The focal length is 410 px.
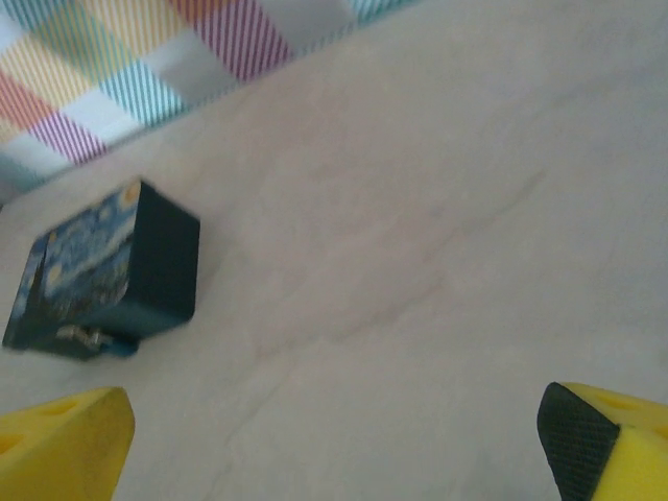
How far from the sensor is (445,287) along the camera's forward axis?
271mm

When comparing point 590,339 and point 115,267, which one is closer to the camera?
point 590,339

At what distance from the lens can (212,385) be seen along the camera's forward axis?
0.333 metres

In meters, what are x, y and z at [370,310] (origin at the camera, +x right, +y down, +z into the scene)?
(0.029, 0.042, 0.292)

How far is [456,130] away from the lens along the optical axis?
0.319 metres

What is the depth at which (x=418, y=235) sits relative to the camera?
11.72 inches

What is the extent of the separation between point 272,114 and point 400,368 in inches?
12.37

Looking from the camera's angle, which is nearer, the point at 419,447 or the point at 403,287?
the point at 419,447

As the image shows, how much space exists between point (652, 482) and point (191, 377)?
0.339m

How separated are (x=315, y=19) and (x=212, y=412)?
0.419 meters

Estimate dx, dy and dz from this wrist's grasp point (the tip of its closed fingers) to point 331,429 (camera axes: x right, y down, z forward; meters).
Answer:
(0.000, 0.082, 0.176)

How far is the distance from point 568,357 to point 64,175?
0.749 m

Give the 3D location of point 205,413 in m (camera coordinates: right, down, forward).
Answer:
(-0.099, 0.129, 0.325)

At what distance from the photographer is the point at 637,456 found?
0.214ft

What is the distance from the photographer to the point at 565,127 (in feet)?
0.904

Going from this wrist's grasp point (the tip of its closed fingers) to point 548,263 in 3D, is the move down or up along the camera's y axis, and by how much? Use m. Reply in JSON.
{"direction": "up", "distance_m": 0.028}

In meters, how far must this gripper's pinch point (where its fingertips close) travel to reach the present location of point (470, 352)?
0.177

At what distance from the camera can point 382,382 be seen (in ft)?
0.869

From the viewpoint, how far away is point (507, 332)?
0.240 meters

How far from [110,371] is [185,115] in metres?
0.338

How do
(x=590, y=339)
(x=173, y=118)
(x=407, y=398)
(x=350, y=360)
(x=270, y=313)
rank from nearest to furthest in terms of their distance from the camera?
(x=590, y=339) < (x=407, y=398) < (x=350, y=360) < (x=270, y=313) < (x=173, y=118)

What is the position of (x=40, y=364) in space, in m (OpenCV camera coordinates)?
(-0.337, 0.132, 0.473)

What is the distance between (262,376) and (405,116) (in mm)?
245

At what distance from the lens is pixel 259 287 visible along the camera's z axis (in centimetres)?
35.3

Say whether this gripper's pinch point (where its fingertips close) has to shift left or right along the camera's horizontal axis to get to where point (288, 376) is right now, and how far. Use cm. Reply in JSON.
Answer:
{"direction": "left", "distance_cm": 3.1}

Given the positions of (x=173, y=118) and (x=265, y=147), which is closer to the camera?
(x=265, y=147)

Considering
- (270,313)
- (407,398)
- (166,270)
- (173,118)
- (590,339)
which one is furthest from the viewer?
(173,118)
